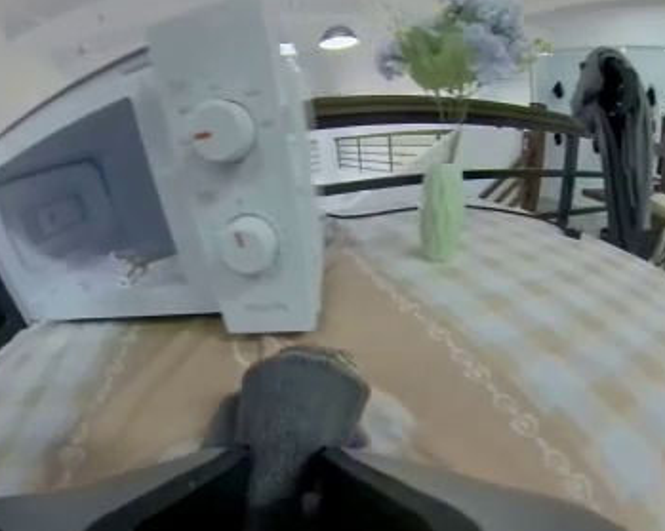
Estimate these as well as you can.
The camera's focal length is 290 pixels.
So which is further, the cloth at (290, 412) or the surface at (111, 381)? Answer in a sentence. The surface at (111, 381) is the more distant one.
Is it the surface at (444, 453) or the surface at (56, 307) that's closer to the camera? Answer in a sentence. The surface at (444, 453) sits closer.
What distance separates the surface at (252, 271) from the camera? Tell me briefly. Roughly 0.192 meters from the viewpoint.
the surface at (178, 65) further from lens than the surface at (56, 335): No.
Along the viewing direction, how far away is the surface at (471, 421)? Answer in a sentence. I'd say 0.159 meters.
